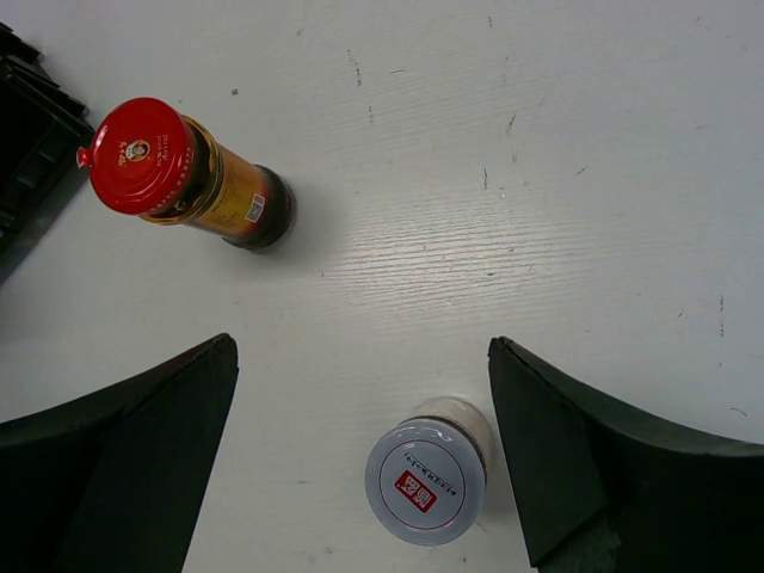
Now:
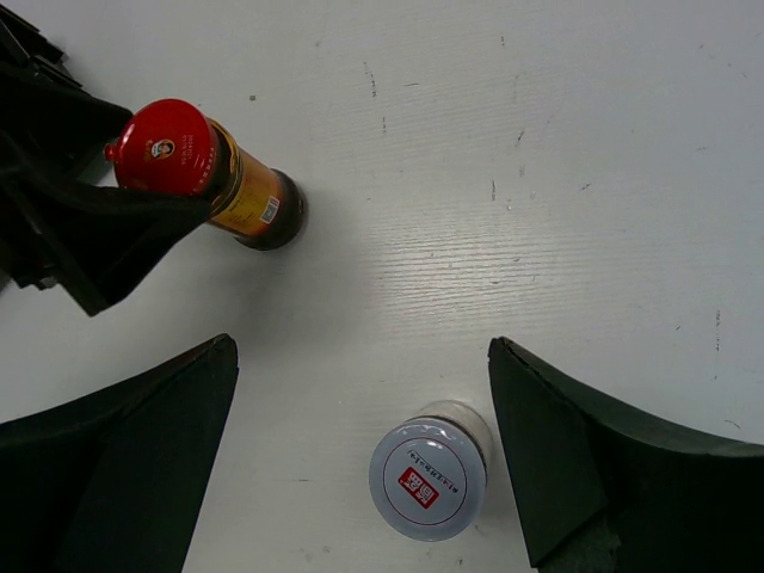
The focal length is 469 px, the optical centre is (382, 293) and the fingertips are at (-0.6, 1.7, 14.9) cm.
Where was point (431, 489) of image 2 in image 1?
[429, 492]
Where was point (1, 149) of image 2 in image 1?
out of view
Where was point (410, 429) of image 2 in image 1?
[405, 431]
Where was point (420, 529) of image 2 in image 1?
[419, 534]
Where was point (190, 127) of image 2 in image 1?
[164, 126]
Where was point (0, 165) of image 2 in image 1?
out of view
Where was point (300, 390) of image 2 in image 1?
[296, 390]
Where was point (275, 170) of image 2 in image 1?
[259, 166]
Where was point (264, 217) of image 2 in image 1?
[249, 216]
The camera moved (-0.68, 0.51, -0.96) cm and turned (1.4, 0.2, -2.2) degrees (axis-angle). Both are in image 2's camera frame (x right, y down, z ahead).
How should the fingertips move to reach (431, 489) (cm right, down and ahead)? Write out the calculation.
Same point in image 1: (429, 492)
Lens distortion: small
Without the rotation = (429, 492) rotated by (-1.4, -0.2, 2.2) degrees = (420, 507)
Shift in y = 507 - 489 = 18 px
Pixels from centre = 507 - 293 = 214 px
Depth = (focal length * move down - pixels from centre * move ahead) / shift = (469 * 0.51 - 214 * (-0.96)) / 18 = (239.19 - (-205.44)) / 18 = 444.63 / 18 = 24.7 cm
Right of the camera = (x - centre x) * depth / focal length = (431 - 382) * 24.7 / 469 = 2.6 cm
Down from the camera = (y - centre y) * depth / focal length = (489 - 293) * 24.7 / 469 = 10.3 cm
From the fingertips = (right, down, depth) - fingertips = (2.6, 10.3, 24.7) - (-0.6, 1.7, 14.9) = (3.2, 8.6, 9.8) cm
Would closing now pinch that exact spot? no
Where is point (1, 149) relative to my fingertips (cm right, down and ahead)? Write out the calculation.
Same point in image 1: out of view, so can't triangulate
Depth by eye: about 16.1 cm
Right of the camera: about -13.3 cm
Down from the camera: about -5.0 cm
From the fingertips = (right, down, depth) - fingertips = (-13.3, -5.0, 16.1) - (-0.6, 1.7, 14.9) = (-12.7, -6.7, 1.2) cm
Would closing now pinch that exact spot? no
